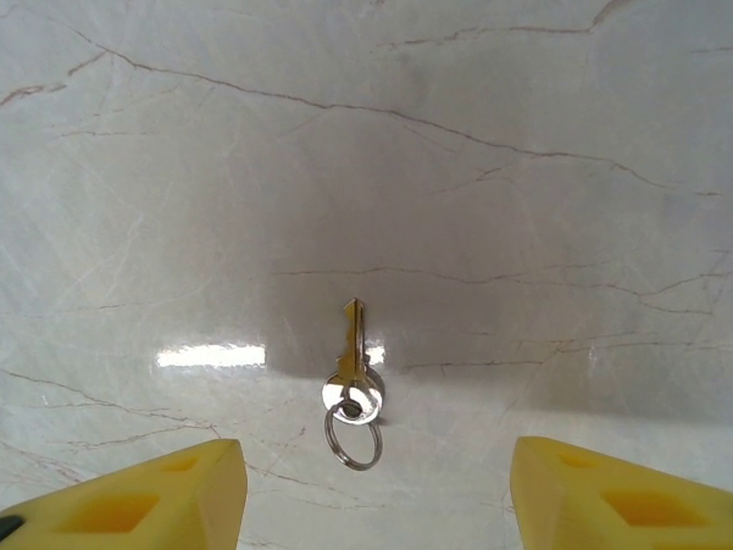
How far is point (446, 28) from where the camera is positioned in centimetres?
8.3

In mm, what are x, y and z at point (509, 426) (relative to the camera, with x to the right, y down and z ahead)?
(32, 34, 106)

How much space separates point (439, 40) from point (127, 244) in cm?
7.7

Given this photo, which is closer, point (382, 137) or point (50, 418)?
point (382, 137)

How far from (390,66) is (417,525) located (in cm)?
10.6

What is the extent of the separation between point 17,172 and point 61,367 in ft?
0.158

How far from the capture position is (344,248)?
9.9 cm

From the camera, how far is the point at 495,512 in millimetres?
114

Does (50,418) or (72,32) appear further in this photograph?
(50,418)

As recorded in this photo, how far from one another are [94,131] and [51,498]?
7.0 centimetres

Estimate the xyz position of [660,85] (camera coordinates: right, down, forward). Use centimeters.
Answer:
(5.0, -3.2, 8.1)

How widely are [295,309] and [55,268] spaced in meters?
0.058

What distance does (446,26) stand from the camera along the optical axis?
83 millimetres

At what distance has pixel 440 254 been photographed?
0.316 ft

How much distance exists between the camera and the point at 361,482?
117 millimetres

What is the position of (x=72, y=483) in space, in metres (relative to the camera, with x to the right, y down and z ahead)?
(-0.082, 0.058, 0.132)

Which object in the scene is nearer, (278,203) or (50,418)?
(278,203)

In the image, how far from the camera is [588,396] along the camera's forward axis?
10.1cm

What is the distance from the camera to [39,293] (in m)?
0.114

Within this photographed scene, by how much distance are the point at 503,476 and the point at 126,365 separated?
0.309 ft

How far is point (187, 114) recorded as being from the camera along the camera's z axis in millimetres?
95
